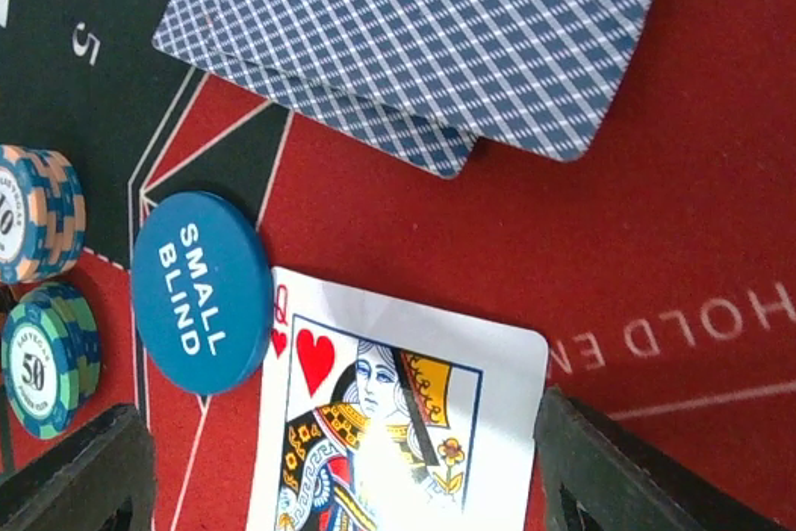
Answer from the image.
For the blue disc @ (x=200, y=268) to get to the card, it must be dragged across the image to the right.
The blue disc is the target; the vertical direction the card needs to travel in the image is up.
